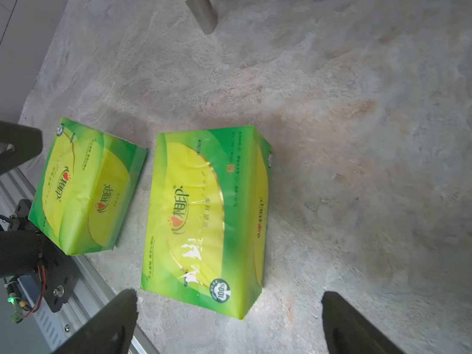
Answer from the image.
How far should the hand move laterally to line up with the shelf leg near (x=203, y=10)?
It comes to 1.3 in to the left.

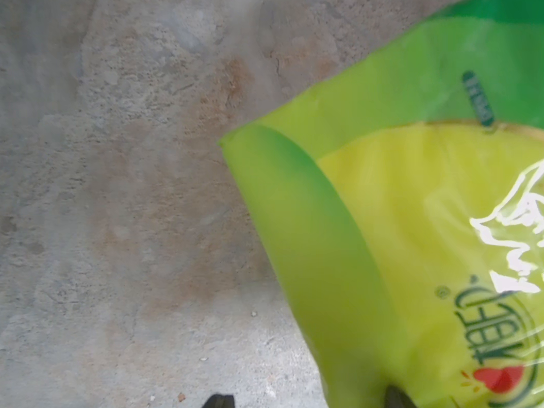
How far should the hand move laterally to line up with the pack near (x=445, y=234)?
It comes to 1.3 in to the right.

